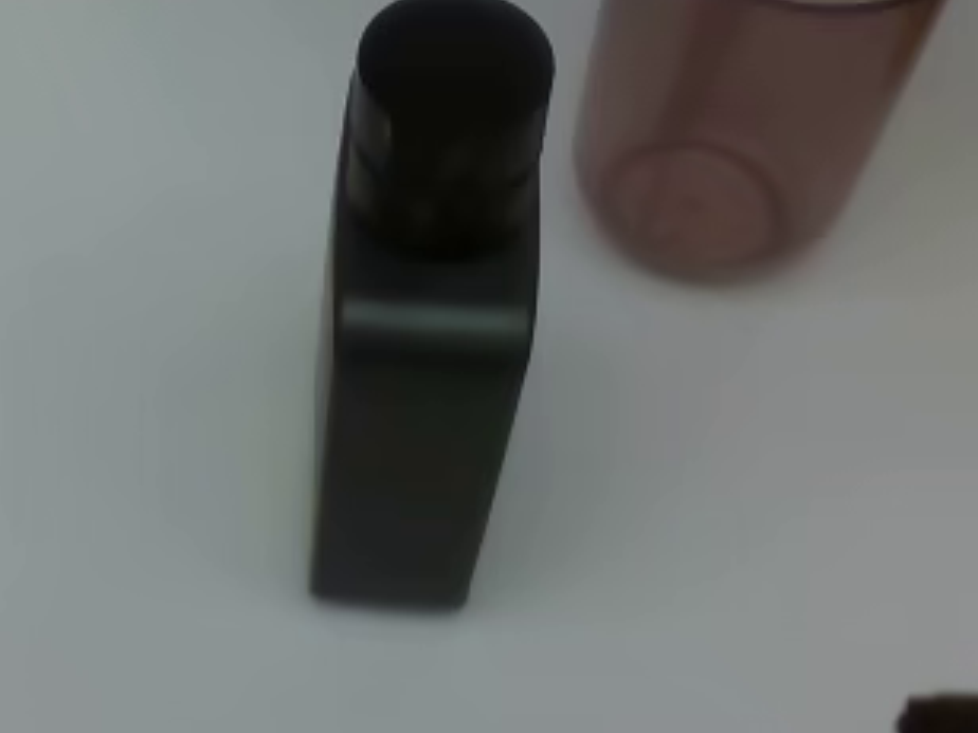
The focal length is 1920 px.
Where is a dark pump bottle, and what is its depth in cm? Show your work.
Position in the image: (433, 211)
Endpoints: (329, 290), (534, 308)
Apparent size = √((534 − 329)² + (308 − 290)²) = 206 px
Physical size ≈ 3.4 cm
Depth = focal length × physical size / apparent size = 1920 × 3.4 / 206 = 31.7 cm
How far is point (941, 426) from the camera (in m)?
0.413
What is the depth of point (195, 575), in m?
0.389
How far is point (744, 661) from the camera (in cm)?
37.9
